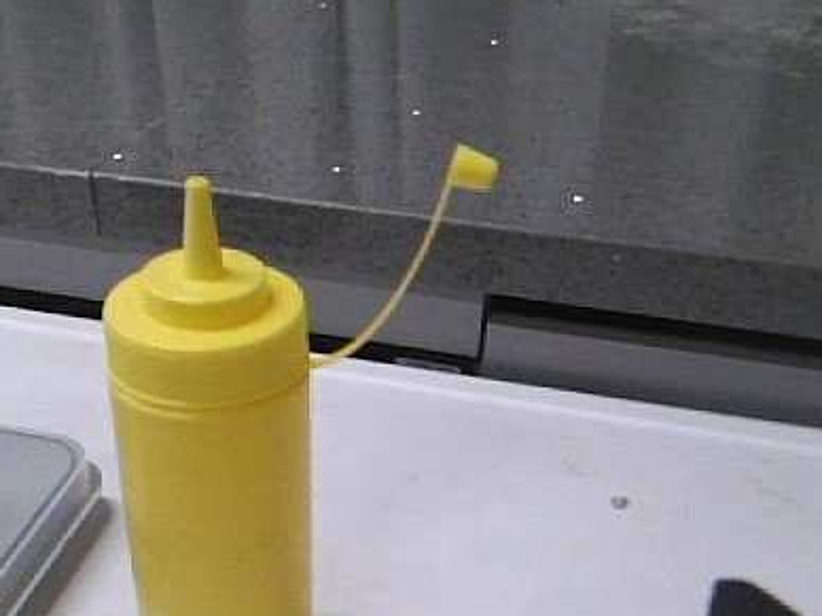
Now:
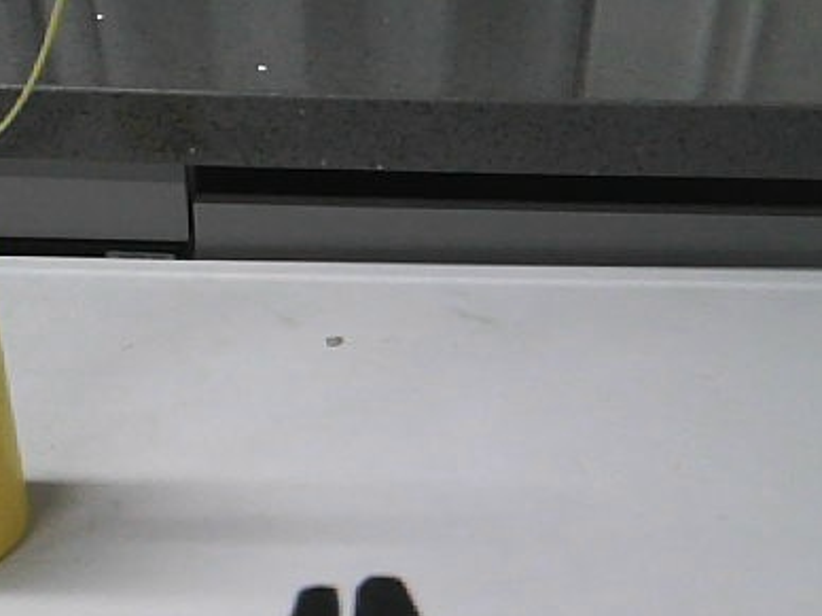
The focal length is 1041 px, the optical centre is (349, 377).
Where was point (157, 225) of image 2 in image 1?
[450, 337]
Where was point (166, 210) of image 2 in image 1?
[460, 324]
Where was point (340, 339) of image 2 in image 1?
[626, 501]
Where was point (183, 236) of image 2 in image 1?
[472, 351]
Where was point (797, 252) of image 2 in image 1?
out of view
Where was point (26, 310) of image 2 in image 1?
[318, 418]
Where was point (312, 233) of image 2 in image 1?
[605, 365]
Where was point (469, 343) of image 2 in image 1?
[768, 525]
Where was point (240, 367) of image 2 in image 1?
[521, 518]
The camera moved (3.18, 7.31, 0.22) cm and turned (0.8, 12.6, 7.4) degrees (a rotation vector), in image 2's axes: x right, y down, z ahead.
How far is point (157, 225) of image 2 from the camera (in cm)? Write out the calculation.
In image 1: (450, 337)
Lens distortion: small
With the camera's turn undone = (450, 337) rotated by (-0.8, -12.6, -7.4) degrees = (216, 354)
Shift in y = 354 - 225 = 129 px
Pixels from centre = 354 - 377 = -23 px
Depth = (focal length · move down - pixels from centre · move ahead) / shift = (1041 · 7.31 - (-23) · 0.22) / 129 = (7609.71 - (-5.06)) / 129 = 7614.77 / 129 = 59.0 cm
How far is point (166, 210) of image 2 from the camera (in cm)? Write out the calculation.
In image 1: (460, 324)
Lens distortion: small
With the camera's turn undone = (460, 324) rotated by (-0.8, -12.6, -7.4) degrees = (224, 339)
Shift in y = 339 - 210 = 129 px
Pixels from centre = 339 - 377 = -38 px
Depth = (focal length · move down - pixels from centre · move ahead) / shift = (1041 · 7.31 - (-38) · 0.22) / 129 = (7609.71 - (-8.36)) / 129 = 7618.07 / 129 = 59.1 cm
